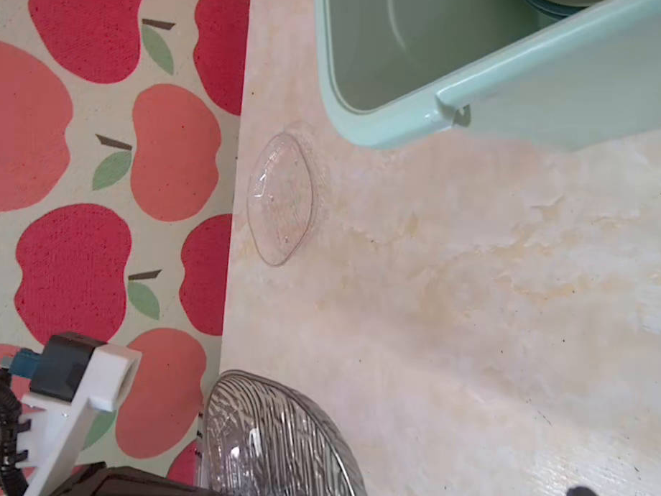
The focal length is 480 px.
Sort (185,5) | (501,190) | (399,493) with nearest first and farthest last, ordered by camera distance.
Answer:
(501,190), (399,493), (185,5)

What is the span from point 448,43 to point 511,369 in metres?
0.228

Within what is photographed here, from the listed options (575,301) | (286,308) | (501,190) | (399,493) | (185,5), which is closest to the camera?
(575,301)

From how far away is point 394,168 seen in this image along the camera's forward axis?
1.539 feet

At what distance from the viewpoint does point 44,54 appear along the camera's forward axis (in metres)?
0.654

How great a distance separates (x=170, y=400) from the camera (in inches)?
31.23

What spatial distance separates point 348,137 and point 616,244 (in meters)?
0.201

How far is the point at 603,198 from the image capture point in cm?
30.6

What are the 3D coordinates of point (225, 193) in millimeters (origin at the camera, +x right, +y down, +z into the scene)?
(-164, -84, 814)

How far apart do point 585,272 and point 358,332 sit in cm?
25.0

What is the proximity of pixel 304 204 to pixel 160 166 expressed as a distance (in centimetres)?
27.5

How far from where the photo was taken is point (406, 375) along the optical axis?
0.449 meters

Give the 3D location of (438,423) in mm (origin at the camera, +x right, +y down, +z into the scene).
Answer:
(98, 144, 418)

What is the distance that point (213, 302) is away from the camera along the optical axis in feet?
2.683

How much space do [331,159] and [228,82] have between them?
33.3 centimetres

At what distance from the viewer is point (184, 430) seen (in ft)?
2.659

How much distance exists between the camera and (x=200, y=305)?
31.65 inches

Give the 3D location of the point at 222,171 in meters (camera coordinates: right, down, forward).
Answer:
(-0.168, -0.117, 0.806)

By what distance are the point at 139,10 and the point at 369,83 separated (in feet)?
1.958

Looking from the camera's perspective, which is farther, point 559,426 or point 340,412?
point 340,412

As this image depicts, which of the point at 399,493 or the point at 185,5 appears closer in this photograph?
the point at 399,493

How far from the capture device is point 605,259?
304mm
